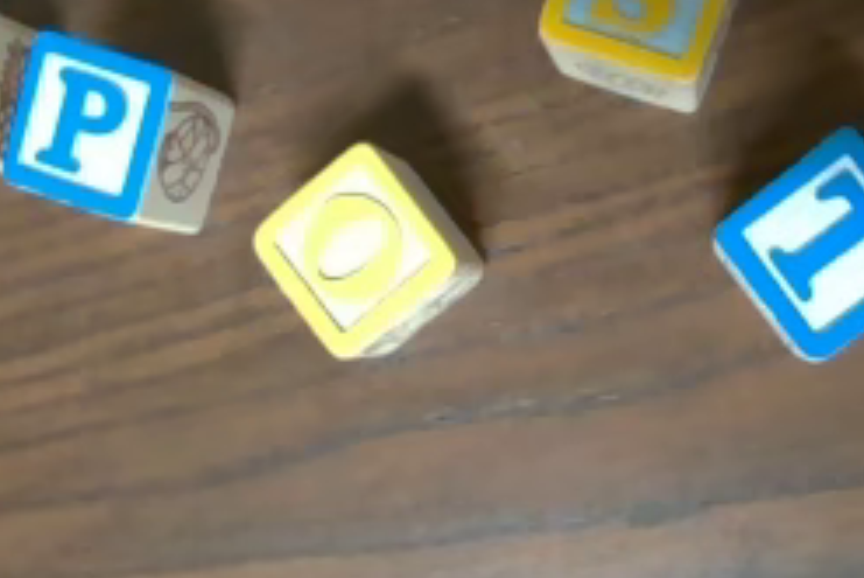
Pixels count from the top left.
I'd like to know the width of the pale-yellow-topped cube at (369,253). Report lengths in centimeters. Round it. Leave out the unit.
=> 3
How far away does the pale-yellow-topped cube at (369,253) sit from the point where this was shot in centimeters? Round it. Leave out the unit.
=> 21
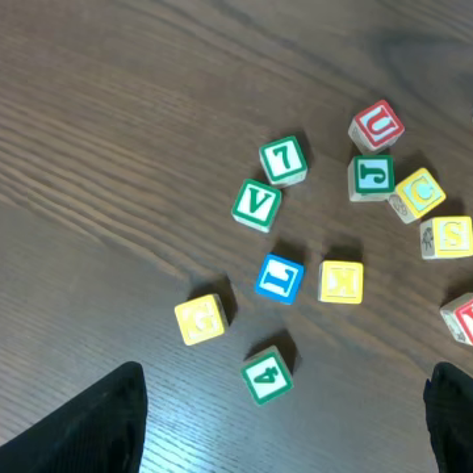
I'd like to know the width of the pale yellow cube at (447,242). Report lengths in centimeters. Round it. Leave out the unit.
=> 4
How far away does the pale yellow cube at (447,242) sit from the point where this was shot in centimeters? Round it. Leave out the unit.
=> 32
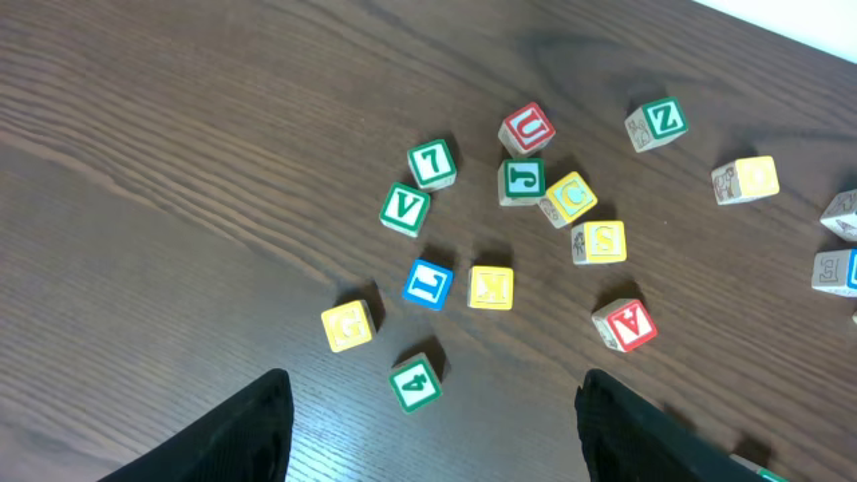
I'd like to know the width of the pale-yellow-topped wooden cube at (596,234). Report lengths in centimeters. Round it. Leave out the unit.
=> 4
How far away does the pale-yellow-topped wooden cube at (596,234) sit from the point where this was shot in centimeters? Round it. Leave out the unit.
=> 32
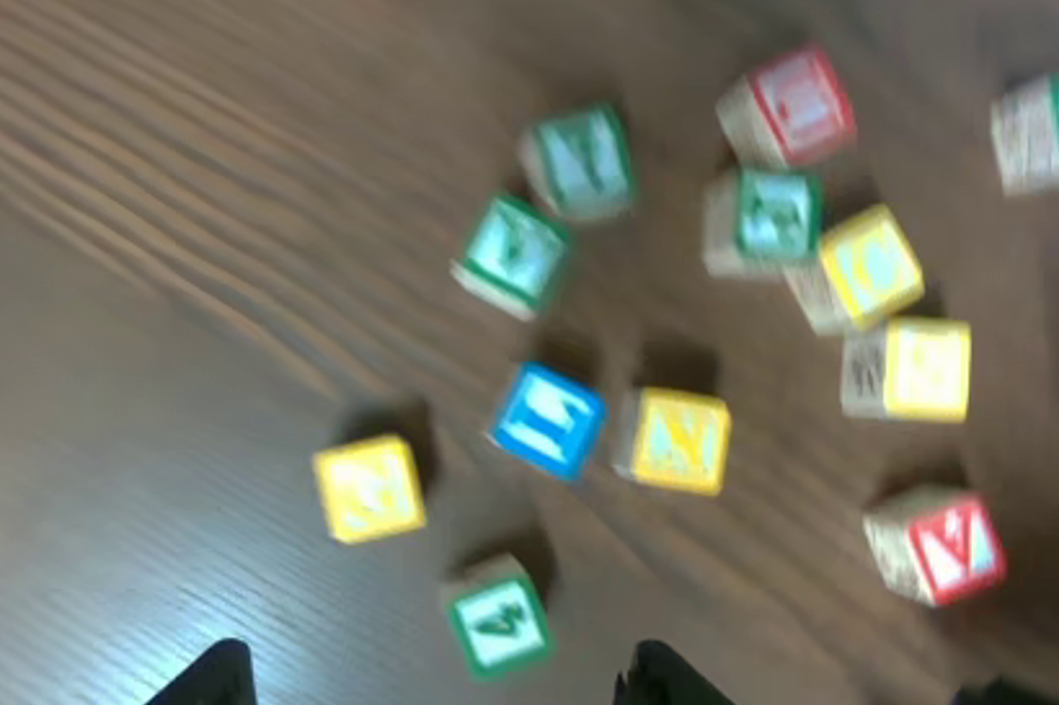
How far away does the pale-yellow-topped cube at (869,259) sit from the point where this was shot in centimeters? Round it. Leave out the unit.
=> 29
